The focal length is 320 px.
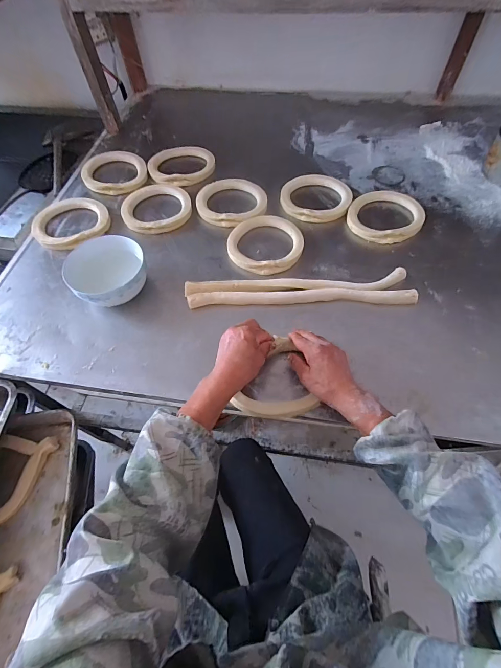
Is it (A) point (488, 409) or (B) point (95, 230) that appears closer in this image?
(A) point (488, 409)

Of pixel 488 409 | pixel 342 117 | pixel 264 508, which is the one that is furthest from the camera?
pixel 342 117

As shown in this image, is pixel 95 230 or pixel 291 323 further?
pixel 95 230

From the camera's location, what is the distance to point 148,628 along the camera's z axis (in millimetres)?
260

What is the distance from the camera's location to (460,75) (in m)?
0.972

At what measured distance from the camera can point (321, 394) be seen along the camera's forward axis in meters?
0.479

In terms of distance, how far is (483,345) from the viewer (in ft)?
1.879

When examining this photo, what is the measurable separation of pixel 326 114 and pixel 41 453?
1.190 meters

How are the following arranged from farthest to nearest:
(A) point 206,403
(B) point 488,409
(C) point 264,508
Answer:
(C) point 264,508
(B) point 488,409
(A) point 206,403

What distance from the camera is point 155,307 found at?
2.153 feet

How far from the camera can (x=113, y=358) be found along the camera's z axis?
1.941ft

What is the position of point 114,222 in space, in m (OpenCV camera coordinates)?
(-0.331, -0.271, 0.791)

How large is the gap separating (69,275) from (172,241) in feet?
0.793

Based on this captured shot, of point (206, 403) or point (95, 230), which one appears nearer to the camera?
point (206, 403)

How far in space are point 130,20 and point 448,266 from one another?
4.087ft

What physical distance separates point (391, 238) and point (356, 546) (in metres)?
1.011

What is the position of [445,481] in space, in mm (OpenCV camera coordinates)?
(219, 166, 365)

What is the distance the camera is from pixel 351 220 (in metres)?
0.744

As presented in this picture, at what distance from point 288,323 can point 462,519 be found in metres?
0.367

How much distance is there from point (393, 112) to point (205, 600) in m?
1.350

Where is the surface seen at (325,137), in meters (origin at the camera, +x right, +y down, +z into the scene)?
(0.223, -0.580, 0.957)

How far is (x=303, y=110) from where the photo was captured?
1.035 meters

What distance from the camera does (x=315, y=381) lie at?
0.484m
